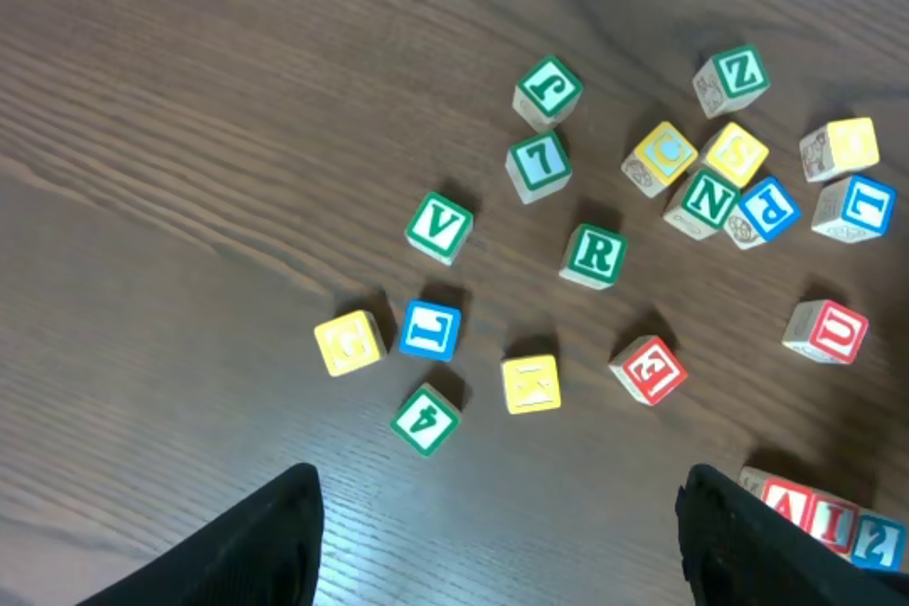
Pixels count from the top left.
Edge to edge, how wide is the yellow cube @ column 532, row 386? The yellow cube @ column 532, row 386: about 0.030 m.
